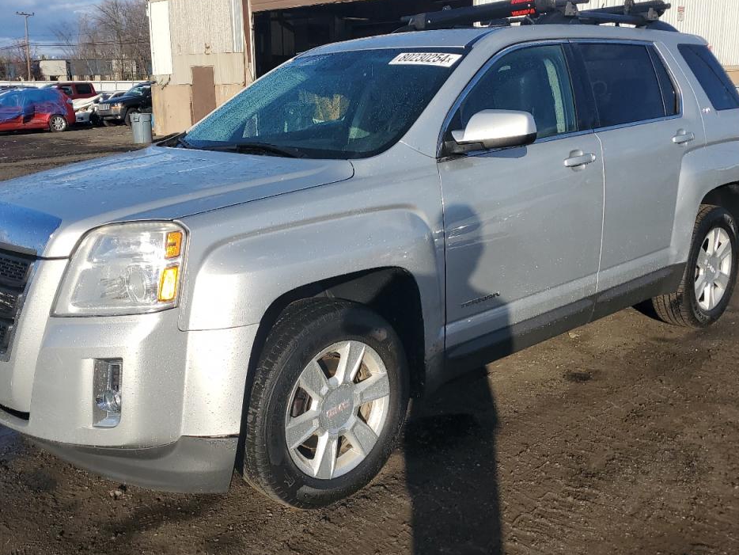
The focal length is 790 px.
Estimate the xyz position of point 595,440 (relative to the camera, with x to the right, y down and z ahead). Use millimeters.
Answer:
(1083, 783, 3874)

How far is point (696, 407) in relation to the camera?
14.0ft

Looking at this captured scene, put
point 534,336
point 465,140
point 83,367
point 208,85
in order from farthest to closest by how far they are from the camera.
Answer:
point 208,85 > point 534,336 > point 465,140 > point 83,367

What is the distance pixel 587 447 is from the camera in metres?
3.80

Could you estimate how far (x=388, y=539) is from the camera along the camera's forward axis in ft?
10.1

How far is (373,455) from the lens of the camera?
11.1 feet

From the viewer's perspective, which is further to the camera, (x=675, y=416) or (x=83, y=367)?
(x=675, y=416)

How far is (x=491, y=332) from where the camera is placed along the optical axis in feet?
12.4

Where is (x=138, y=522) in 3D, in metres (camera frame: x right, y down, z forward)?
(-0.94, 1.00, 3.18)

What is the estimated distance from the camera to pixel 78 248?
106 inches

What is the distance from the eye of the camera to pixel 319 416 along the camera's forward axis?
314 centimetres

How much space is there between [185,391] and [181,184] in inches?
32.2

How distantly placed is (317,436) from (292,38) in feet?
86.0

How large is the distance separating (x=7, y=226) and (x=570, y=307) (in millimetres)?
2769

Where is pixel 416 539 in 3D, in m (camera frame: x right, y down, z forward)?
(0.18, 1.01, 3.06)

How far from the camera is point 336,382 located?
125 inches

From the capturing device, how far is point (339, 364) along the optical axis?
318 cm

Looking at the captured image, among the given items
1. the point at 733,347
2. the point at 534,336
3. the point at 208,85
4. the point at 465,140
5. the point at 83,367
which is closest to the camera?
the point at 83,367

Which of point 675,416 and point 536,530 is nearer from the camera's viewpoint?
point 536,530

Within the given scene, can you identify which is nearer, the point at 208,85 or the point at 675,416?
the point at 675,416

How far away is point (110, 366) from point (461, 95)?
199cm

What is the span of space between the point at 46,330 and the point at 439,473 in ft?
5.93

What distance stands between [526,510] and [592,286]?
152cm
